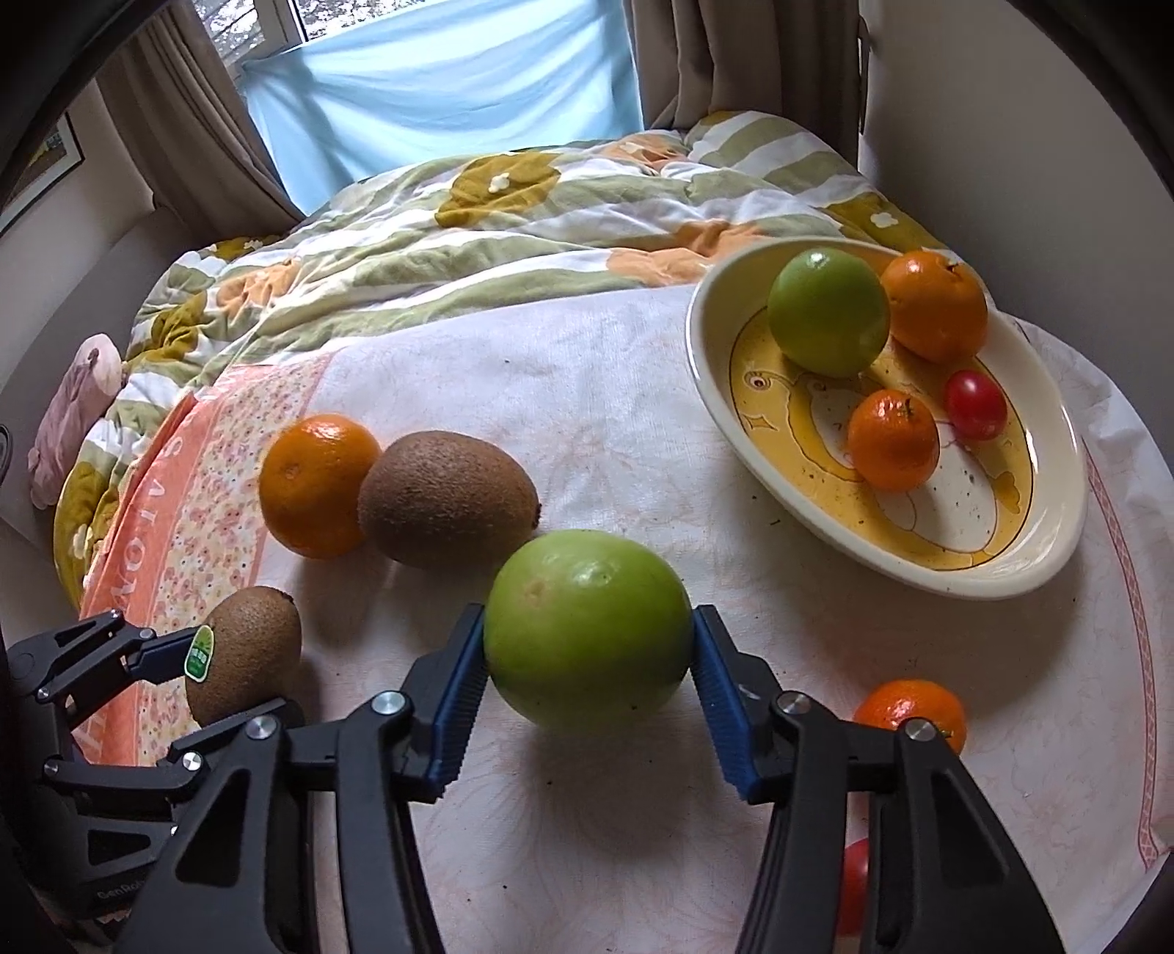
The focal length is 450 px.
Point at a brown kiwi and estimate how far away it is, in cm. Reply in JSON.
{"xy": [442, 501], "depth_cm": 13.0}
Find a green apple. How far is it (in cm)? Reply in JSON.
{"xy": [588, 621], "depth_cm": 8.9}
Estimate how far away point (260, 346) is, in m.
0.62
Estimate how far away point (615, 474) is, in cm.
16.9
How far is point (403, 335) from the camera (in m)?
0.24
